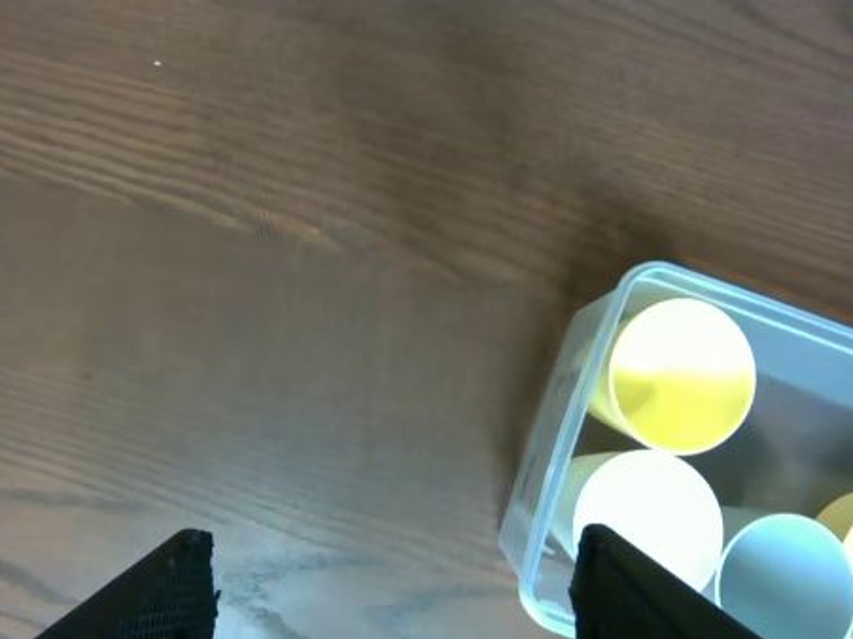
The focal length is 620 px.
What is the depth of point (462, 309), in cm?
39.4
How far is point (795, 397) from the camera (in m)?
0.396
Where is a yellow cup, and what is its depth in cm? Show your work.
Pixel: (672, 397)
Endpoints: (652, 446), (709, 305)
Apparent size = sqrt((709 - 652)^2 + (446 - 305)^2) = 152 px
True size ≈ 7.6 cm
Distance = focal length * true size / apparent size = 620 * 7.6 / 152 = 31.0 cm
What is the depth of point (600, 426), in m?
0.385
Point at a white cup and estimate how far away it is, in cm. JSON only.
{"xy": [782, 587], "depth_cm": 33.4}
